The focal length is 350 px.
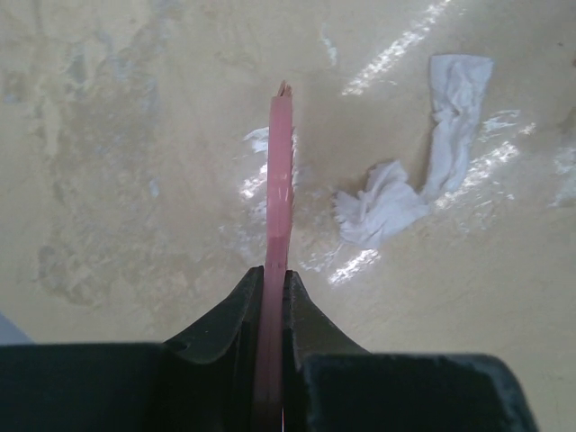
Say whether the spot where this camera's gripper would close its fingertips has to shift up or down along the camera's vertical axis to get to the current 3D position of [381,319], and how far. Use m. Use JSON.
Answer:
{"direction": "down", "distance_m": 0.065}

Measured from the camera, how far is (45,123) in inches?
12.20

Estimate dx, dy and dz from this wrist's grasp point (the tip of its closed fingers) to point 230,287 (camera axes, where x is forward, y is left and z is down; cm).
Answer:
(18.1, 5.1, 4.0)

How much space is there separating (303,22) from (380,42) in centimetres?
5.7

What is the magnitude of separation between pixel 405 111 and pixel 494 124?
0.212 feet

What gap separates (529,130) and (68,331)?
18.54 inches

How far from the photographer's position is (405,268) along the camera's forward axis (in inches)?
11.68

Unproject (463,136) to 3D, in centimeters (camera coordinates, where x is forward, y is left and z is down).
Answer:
(24.6, -11.9, -5.8)

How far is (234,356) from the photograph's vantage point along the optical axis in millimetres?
73

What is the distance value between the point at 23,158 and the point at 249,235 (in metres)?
0.225

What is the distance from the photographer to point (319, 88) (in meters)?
0.266

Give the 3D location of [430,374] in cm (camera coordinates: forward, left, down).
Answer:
(3.3, -1.3, 1.5)

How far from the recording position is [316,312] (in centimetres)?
9.8

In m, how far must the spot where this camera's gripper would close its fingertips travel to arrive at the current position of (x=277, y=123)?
0.070

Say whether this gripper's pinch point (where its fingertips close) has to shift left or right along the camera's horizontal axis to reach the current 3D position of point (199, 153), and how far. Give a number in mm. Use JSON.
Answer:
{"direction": "left", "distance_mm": 71}

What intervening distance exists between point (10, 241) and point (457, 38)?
444 mm

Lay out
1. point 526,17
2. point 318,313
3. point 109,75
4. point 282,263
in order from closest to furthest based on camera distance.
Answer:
point 318,313 < point 282,263 < point 526,17 < point 109,75

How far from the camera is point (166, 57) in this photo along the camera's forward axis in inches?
10.90

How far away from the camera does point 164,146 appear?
299 millimetres

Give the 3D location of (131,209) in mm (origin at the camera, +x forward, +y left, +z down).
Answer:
(321, 149, -9)

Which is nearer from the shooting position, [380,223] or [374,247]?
[380,223]

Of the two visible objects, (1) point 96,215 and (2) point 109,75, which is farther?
(1) point 96,215

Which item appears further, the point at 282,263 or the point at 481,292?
the point at 481,292

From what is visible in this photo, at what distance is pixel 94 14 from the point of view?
0.906 ft

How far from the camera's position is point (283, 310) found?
0.110 metres

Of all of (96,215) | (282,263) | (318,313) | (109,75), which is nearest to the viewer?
(318,313)

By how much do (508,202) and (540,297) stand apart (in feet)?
0.287
